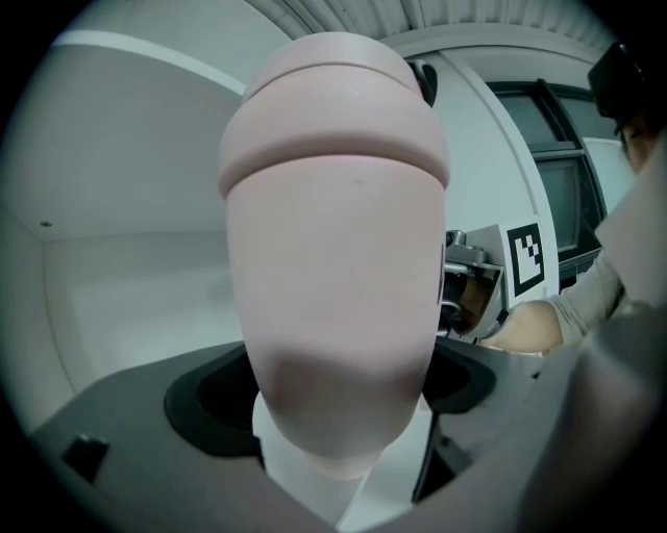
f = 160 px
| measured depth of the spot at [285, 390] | 6.4 centimetres |
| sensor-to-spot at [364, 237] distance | 5.3 centimetres |
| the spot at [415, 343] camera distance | 6.3 centimetres |
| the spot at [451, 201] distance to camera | 62.5 centimetres |
